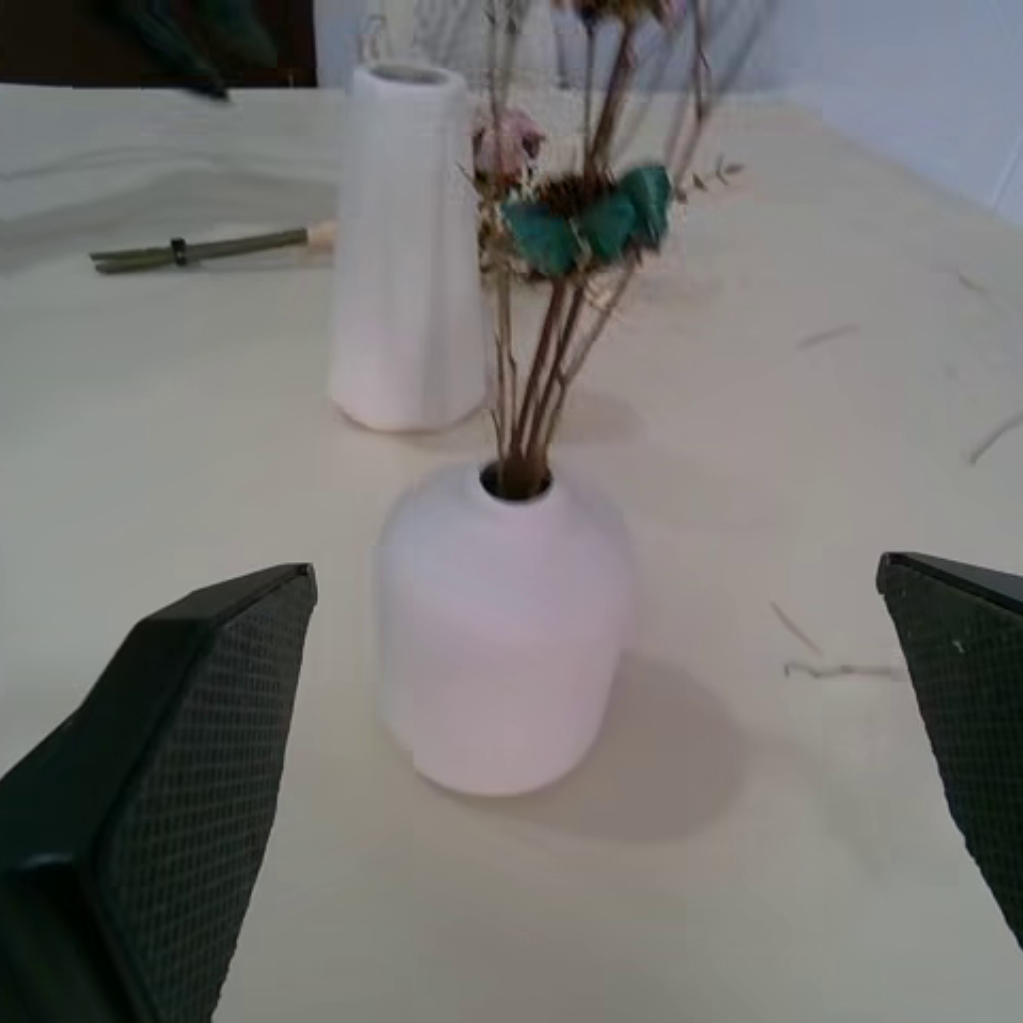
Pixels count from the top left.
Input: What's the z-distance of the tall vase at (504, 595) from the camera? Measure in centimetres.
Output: 21.4 centimetres.
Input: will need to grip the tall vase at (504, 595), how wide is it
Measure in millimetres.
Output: 70 millimetres.
